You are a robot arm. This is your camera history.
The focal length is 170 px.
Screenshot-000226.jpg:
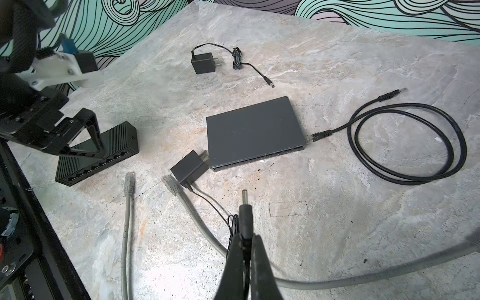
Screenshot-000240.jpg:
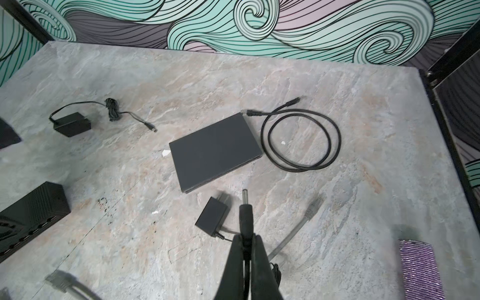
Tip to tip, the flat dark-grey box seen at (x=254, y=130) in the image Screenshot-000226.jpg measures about 16 centimeters.
